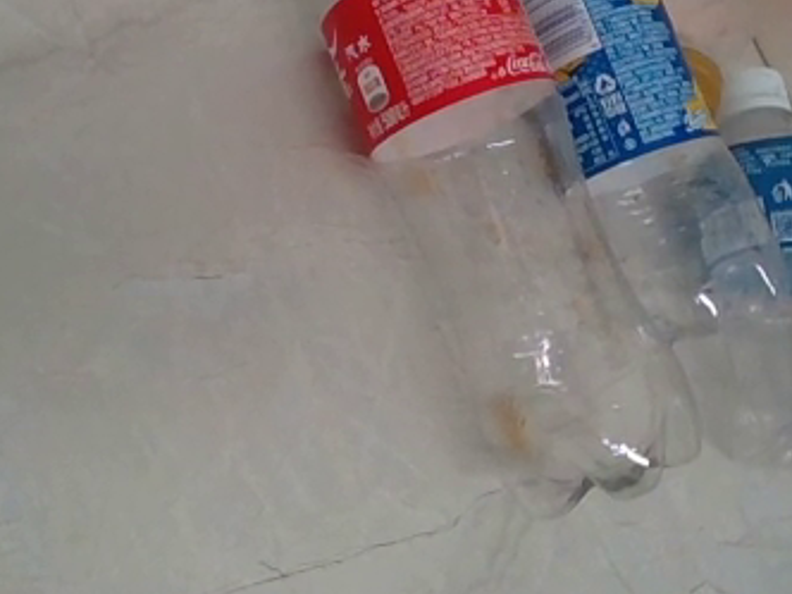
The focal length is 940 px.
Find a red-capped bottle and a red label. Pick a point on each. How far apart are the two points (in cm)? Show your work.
Red-capped bottle: at (566, 370), depth ≈ 27.2 cm
Red label: at (435, 32), depth ≈ 26.9 cm
Offset in the image plane ≈ 10.5 cm
Depth offset = 27.2 - 26.9 = 0.3 cm
Straight-line distance = sqrt(offset in the image plane^2 + depth offset^2) = sqrt(10.5^2 + 0.3^2) = 10.5 cm
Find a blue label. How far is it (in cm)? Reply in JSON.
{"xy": [592, 5], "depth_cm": 32.6}
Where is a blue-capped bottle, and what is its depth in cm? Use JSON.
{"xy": [678, 211], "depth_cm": 31.3}
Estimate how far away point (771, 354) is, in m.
0.373
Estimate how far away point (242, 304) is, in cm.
26.3
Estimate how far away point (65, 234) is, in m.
0.242
